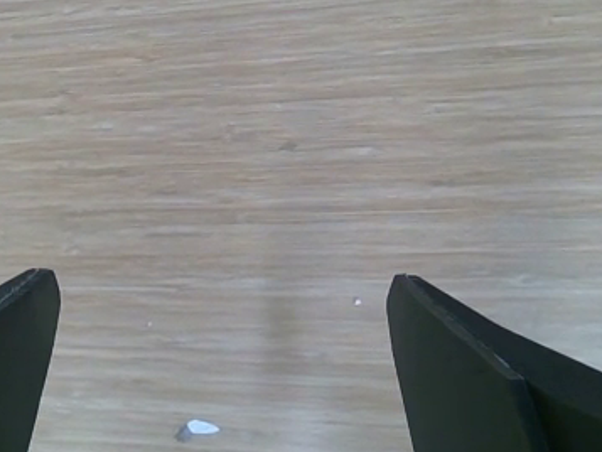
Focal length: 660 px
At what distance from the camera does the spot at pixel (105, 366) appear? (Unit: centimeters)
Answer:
35.6
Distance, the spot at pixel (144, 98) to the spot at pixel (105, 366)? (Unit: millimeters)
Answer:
155
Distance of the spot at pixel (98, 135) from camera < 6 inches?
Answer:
no
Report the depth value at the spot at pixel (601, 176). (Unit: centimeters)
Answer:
34.2
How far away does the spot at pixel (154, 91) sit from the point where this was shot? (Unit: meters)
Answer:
0.378
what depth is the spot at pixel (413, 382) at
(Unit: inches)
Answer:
5.4
